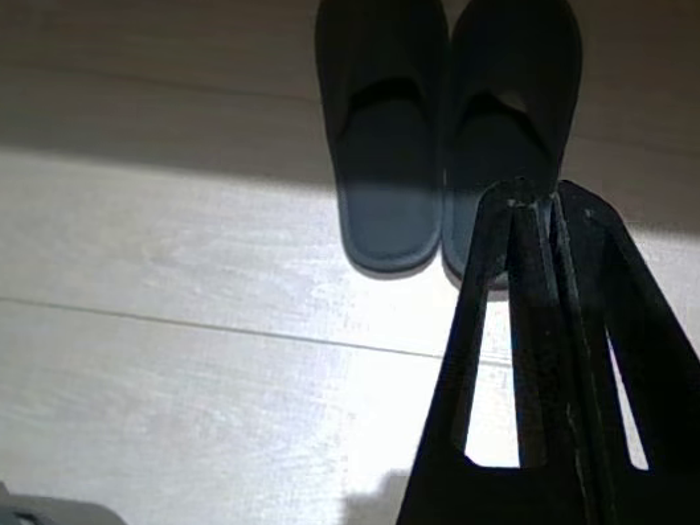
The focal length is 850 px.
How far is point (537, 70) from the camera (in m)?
0.674
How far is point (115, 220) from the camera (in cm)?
66.2
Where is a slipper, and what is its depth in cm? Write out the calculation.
Pixel: (377, 12)
Endpoints: (324, 114), (436, 114)
Span in pixels = 436 - 324 = 112 px
Actual span ≈ 8.9 cm
Distance from the camera = focal length × actual span / span in pixels = 850 × 8.9 / 112 = 67.5 cm
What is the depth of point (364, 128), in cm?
67.8
